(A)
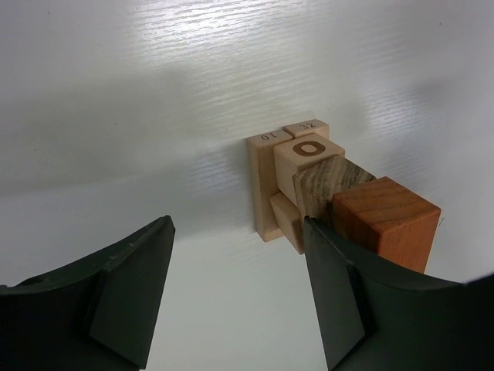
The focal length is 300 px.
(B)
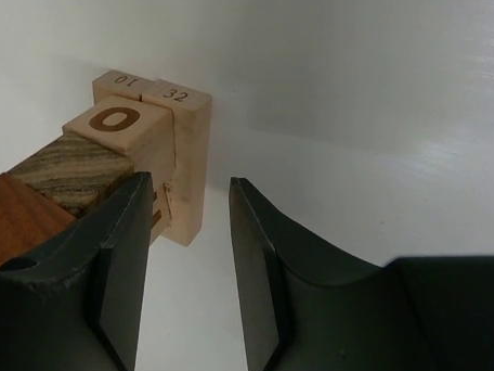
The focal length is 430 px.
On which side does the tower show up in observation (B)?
Left.

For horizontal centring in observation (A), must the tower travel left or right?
Left.

